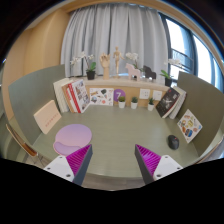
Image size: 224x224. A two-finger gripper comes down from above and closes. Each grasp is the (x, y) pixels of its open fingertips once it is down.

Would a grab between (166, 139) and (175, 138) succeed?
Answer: Yes

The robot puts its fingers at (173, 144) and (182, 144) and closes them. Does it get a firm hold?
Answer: No

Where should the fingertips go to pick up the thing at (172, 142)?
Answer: [[169, 147], [179, 145]]

